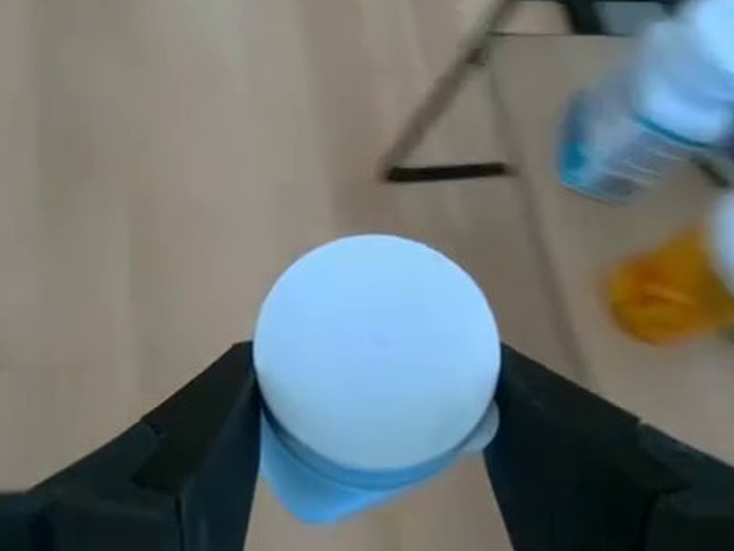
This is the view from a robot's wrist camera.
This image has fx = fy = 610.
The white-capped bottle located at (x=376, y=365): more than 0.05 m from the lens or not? yes
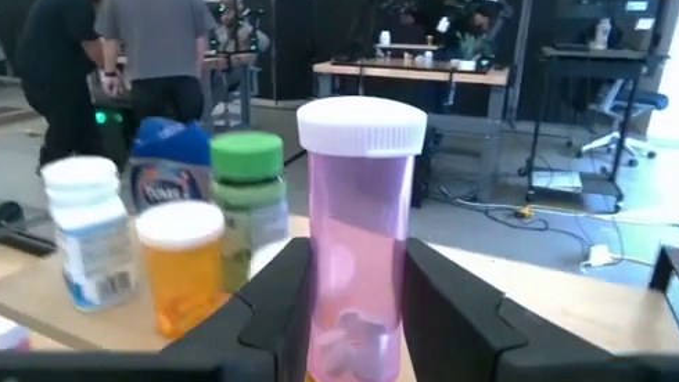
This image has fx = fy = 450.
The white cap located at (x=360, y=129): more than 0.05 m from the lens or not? yes
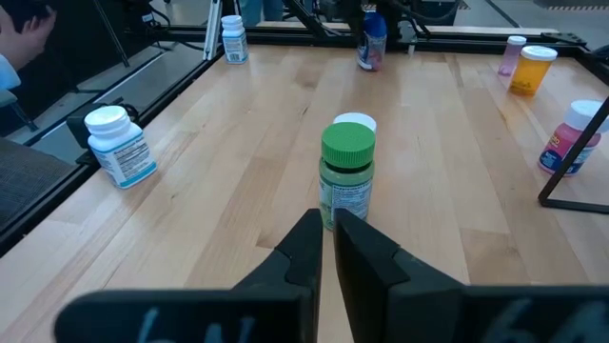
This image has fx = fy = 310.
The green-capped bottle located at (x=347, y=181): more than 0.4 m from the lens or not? no
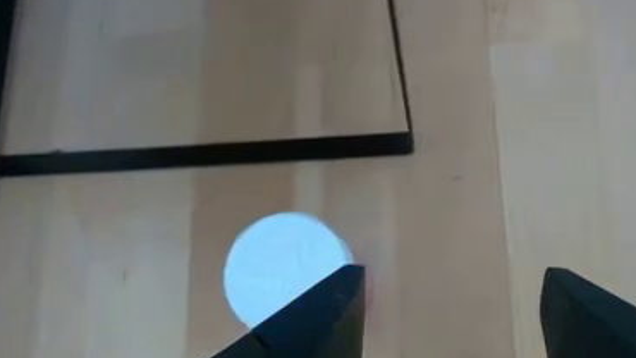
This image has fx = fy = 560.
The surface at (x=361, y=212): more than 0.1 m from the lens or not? yes
